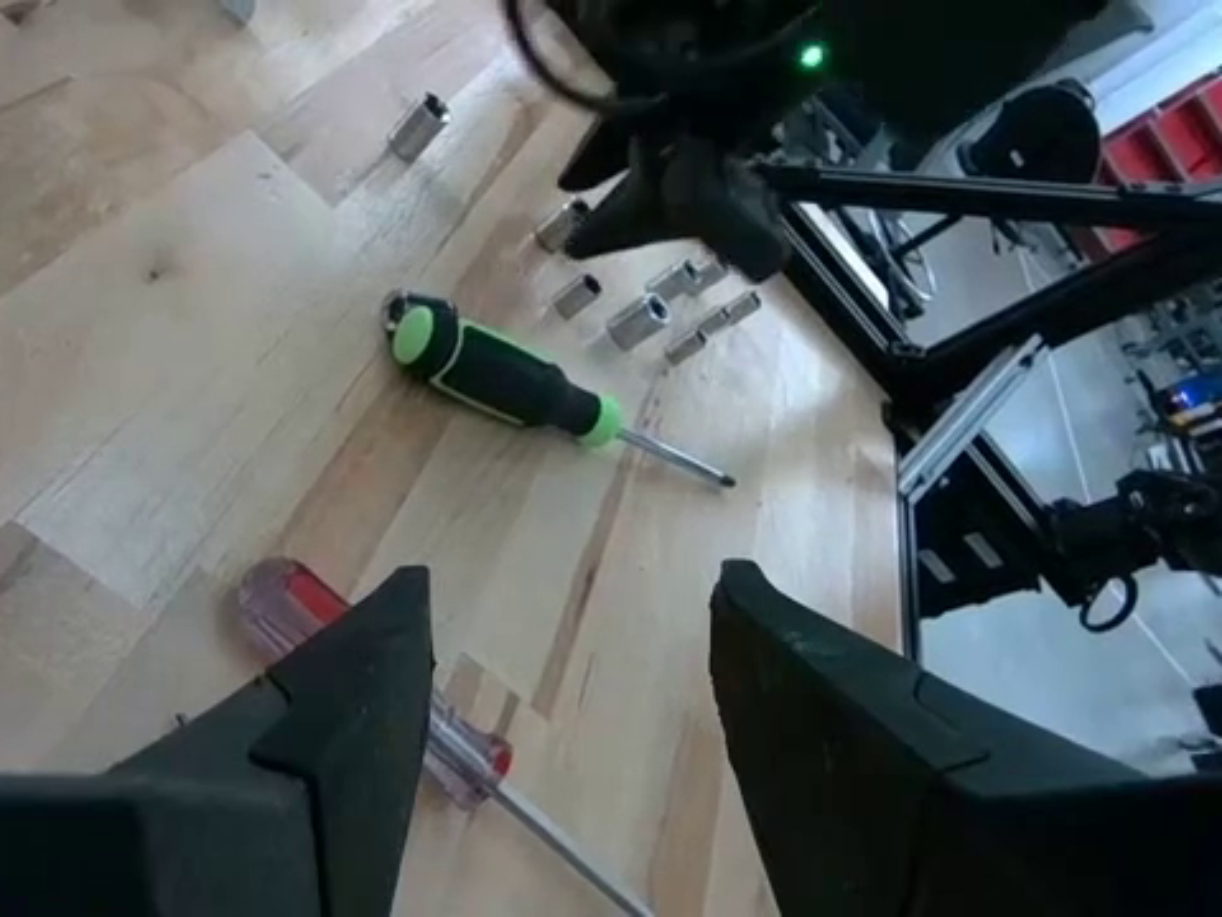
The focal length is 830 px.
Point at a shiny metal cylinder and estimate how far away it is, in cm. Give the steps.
Location: (421, 126)
Edges: (393, 152), (442, 103)
Apparent size = sqrt((442 - 393)**2 + (152 - 103)**2) = 69 px
Actual size ~ 3.1 cm
Depth = focal length * actual size / apparent size = 830 * 3.1 / 69 = 37.3 cm
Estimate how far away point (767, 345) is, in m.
0.553
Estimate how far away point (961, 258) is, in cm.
306.9
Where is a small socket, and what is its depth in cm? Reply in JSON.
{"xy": [579, 294], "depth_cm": 40.1}
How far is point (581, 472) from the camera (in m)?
0.365
